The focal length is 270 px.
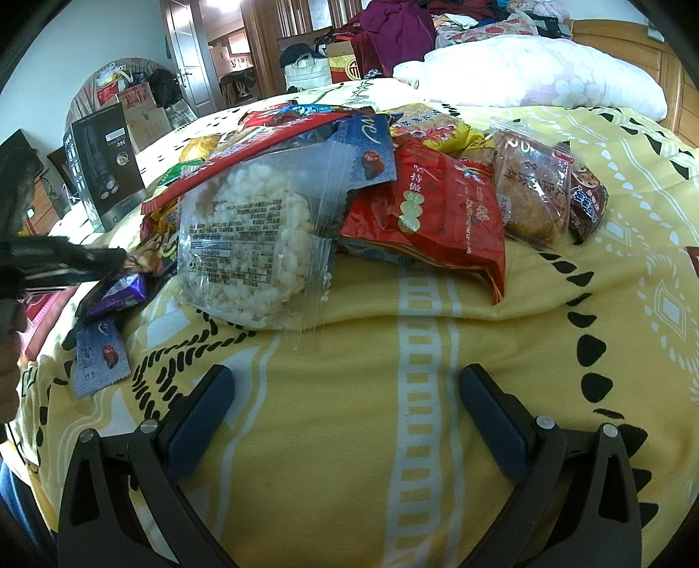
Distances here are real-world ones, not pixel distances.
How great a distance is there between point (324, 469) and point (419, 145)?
0.551 feet

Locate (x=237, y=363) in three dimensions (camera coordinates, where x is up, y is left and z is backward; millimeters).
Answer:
(-32, 49, -108)

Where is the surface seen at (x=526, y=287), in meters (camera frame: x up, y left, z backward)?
(0.002, -0.089, -0.113)

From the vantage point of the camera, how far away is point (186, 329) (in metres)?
0.128

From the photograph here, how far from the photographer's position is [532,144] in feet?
0.424

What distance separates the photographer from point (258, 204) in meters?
0.109

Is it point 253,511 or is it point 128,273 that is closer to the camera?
point 253,511

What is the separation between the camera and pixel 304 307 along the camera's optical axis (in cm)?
11.5

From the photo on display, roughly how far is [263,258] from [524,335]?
0.389ft

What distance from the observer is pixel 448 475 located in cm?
6.5

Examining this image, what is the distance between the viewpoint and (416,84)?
2.086 ft

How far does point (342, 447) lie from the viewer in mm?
78

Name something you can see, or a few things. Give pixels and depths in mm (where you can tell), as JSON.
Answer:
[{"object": "purple wrapper", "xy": [122, 293], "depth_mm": 135}, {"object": "small blue-grey wrapper", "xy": [98, 358]}, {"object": "red packet", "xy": [441, 219], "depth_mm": 115}, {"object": "yellow patterned bedspread", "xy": [350, 437], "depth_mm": 80}, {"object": "clear-wrapped brown pastry", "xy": [533, 192]}]

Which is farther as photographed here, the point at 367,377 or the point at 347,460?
the point at 367,377

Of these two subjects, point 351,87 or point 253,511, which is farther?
point 351,87

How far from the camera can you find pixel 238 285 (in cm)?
11.4

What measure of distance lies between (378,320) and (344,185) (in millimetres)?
59

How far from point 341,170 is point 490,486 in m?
0.131
